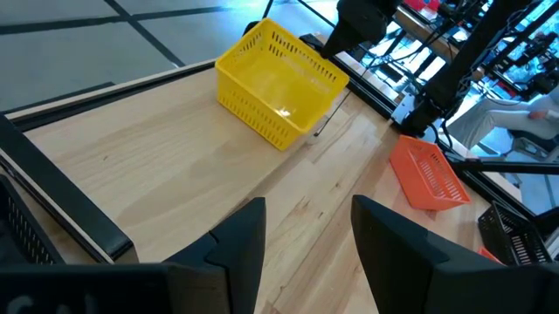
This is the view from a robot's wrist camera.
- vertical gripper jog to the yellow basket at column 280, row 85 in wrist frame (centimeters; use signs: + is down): -0.8
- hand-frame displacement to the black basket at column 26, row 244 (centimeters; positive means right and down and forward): [-22.7, +9.3, +10.1]
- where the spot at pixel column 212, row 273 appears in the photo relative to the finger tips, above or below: below
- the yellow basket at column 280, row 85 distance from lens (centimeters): 50.3
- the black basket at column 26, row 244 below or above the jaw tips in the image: below
